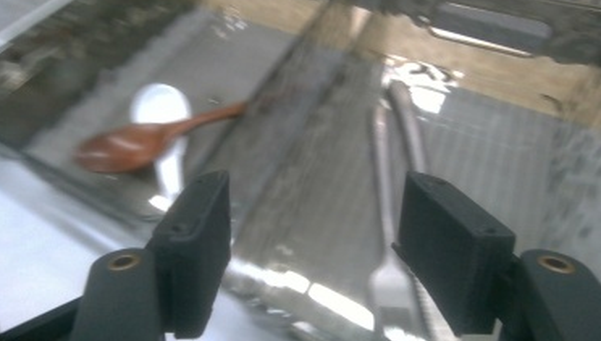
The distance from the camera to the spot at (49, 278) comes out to 9 inches.
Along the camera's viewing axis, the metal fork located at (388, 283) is 8 inches out.
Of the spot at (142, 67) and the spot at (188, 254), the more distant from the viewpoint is the spot at (142, 67).
